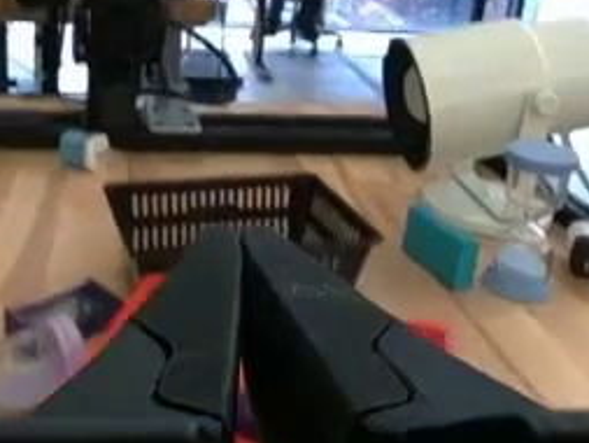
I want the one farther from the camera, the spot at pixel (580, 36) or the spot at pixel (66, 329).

the spot at pixel (580, 36)

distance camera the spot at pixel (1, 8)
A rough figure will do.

60 in

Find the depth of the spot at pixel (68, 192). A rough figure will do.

24 in

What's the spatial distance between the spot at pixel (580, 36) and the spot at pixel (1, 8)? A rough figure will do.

51 in

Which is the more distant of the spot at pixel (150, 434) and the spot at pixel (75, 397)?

the spot at pixel (75, 397)

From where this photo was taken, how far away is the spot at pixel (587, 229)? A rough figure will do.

23 in

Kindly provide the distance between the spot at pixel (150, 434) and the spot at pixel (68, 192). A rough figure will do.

24 in

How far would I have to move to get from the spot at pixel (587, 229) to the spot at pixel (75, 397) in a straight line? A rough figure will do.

22 in

